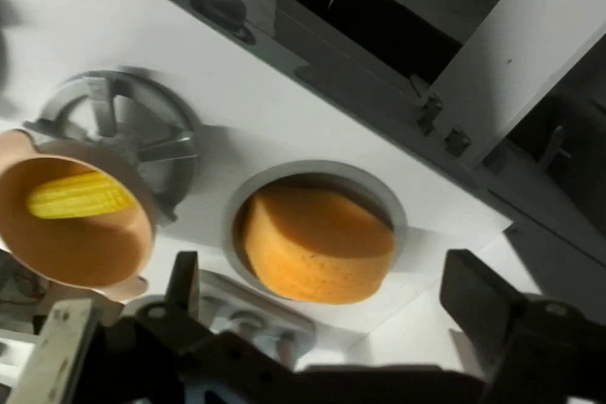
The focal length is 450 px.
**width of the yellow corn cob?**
3 cm

